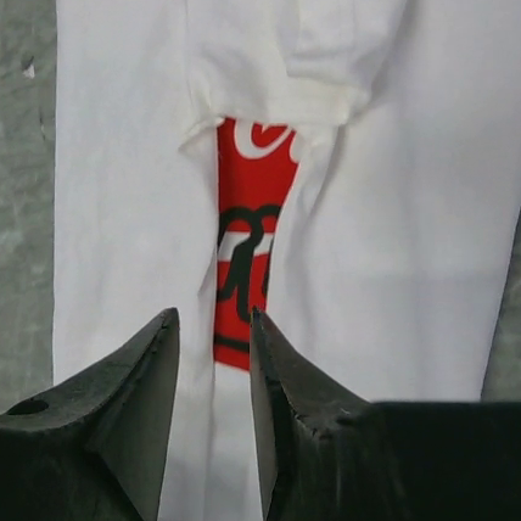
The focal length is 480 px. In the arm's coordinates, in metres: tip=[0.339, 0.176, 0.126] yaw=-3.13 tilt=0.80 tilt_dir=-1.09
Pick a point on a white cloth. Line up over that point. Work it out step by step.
White cloth: at (413, 108)
Going straight down, the gripper lands at: (314, 261)
Gap right in the picture ≈ 0.044 m
Gap up in the picture ≈ 0.074 m
Picture right, in the arm's axes = (cos(yaw), sin(yaw)) = (cos(-3.13), sin(-3.13)) = (-1.000, -0.012)
Picture up, in the arm's axes = (-sin(yaw), cos(yaw)) = (0.012, -1.000)
Move = gap right · picture right + gap up · picture up = 0.044 · (-1.000, -0.012) + 0.074 · (0.012, -1.000) = (-0.043, -0.075) m
Goal = tip + move = (0.339, 0.176) + (-0.043, -0.075) = (0.296, 0.101) m
Length of the move = √((-0.043)² + (-0.075)²) = 0.086 m
Lined up before moving (within 0.02 m)? 0.086 ≥ 0.02, so no
